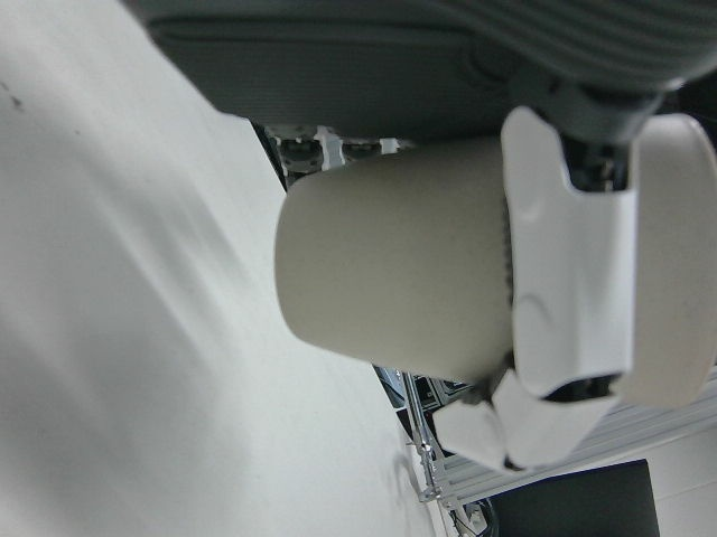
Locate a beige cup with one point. column 391, row 270
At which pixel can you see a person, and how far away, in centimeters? Not found.
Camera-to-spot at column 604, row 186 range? About 7.6 centimeters.
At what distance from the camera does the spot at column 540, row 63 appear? About 6.7 centimeters.
